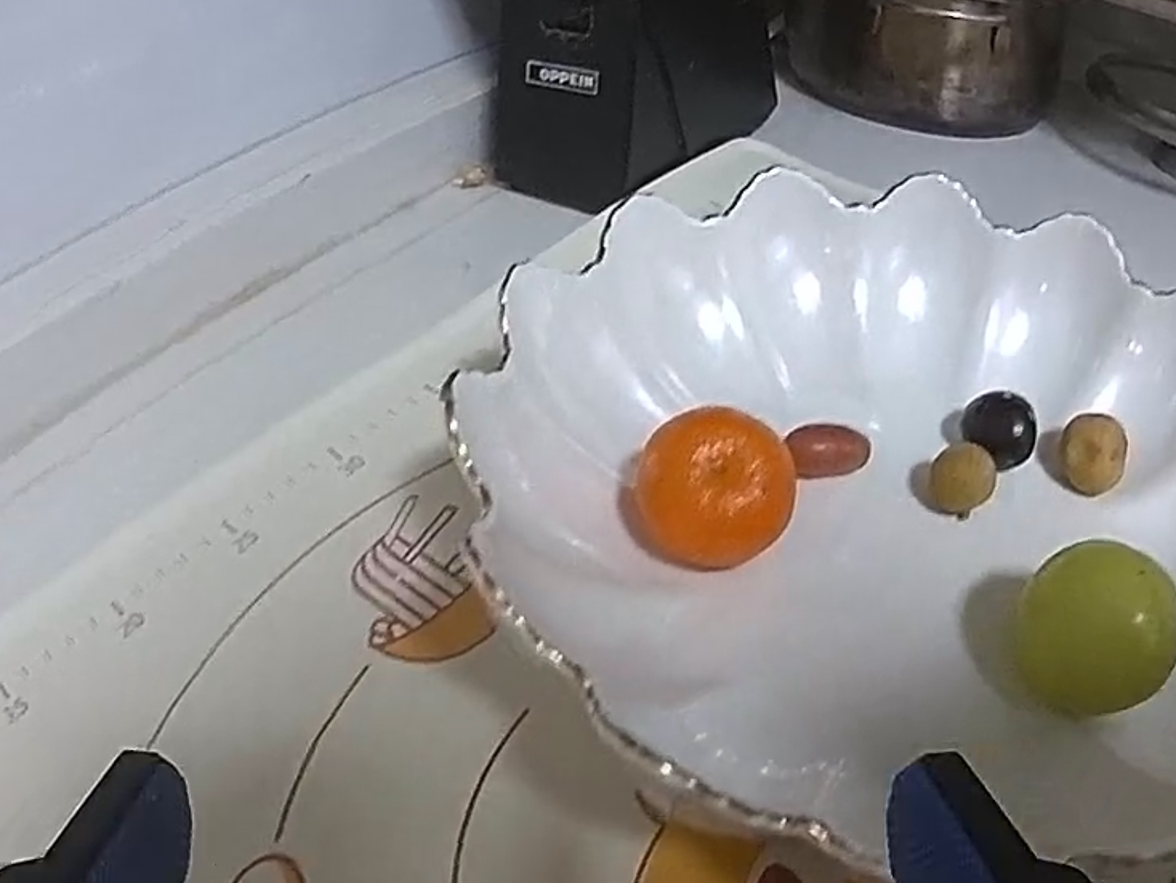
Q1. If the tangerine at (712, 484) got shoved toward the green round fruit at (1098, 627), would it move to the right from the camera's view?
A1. yes

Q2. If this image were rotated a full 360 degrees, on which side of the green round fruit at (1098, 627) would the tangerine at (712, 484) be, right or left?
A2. left

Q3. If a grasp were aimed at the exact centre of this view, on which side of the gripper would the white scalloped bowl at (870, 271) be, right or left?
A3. right

